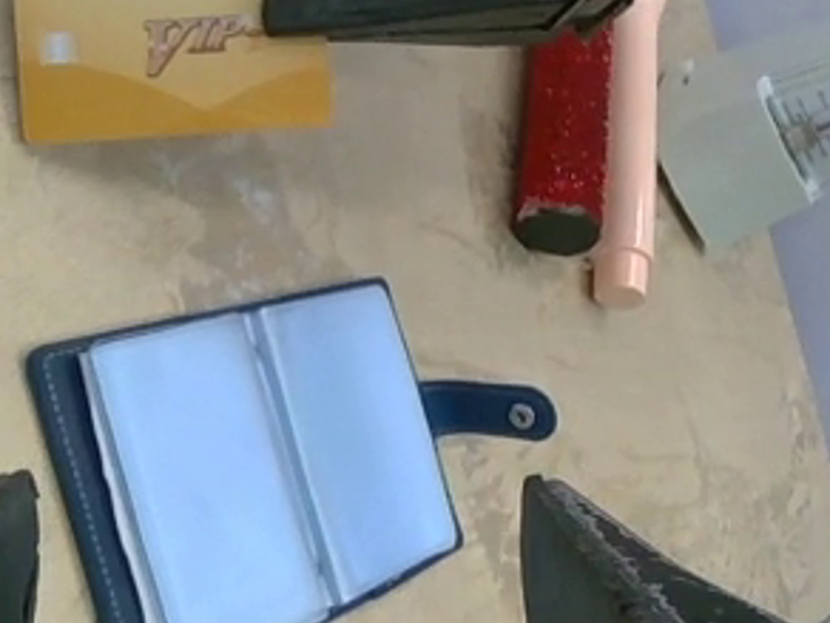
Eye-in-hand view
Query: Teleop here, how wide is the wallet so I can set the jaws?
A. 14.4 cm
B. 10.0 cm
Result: B
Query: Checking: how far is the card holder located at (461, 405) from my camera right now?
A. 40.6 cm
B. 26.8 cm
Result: A
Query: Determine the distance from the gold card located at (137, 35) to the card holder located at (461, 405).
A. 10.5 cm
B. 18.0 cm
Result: B
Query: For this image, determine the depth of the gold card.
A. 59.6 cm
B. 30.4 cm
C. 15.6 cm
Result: B
